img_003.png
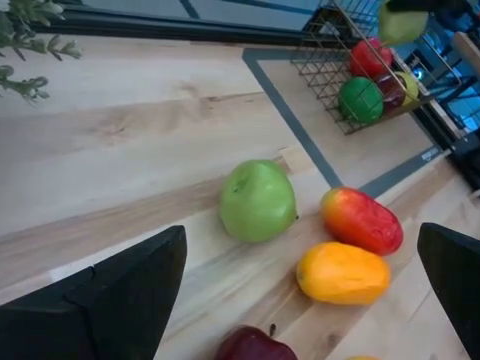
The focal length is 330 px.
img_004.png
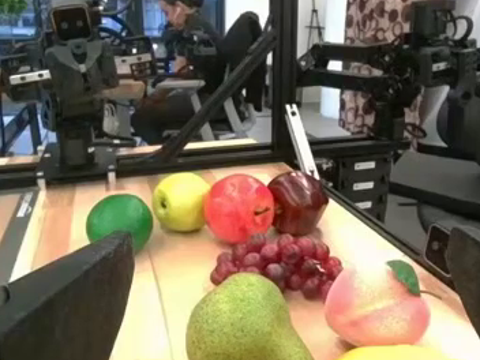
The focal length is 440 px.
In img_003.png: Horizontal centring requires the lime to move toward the left.
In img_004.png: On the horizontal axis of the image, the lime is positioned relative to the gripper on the left.
